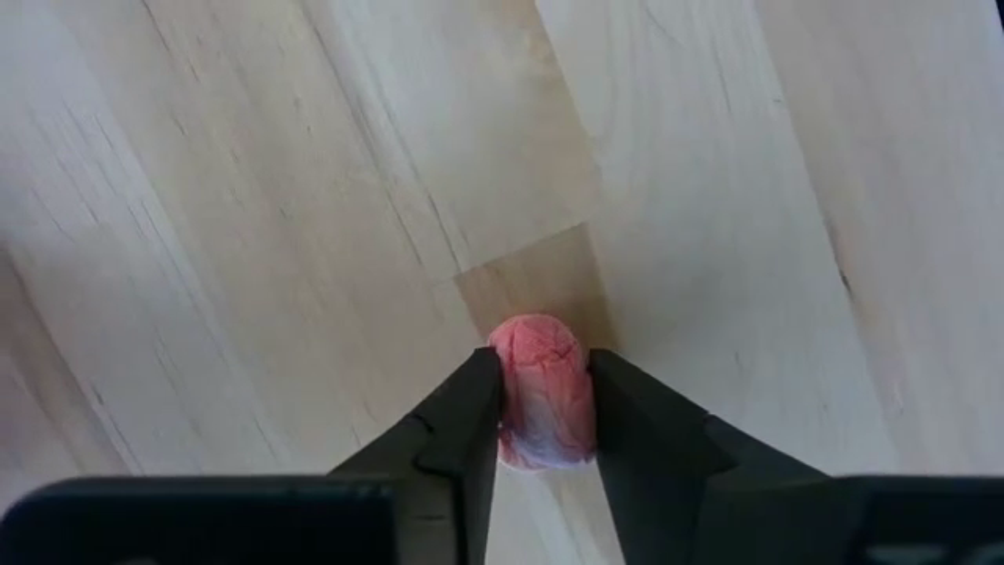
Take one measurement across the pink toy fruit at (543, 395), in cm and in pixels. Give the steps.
Real span ≈ 2.9 cm
Edges: (537, 314), (550, 468)
Span in the image = sqrt((550 - 537)^2 + (468 - 314)^2) = 155 px
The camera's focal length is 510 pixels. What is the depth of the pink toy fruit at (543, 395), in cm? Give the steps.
Depth = focal length * real span / span in the image = 510 * 2.9 / 155 = 9.5 cm
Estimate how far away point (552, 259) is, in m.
0.113
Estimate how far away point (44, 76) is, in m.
0.101
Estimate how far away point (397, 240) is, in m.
0.110
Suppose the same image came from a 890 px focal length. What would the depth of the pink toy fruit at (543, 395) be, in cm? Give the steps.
Depth = focal length * real span / span in the image = 890 * 2.9 / 155 = 16.7 cm
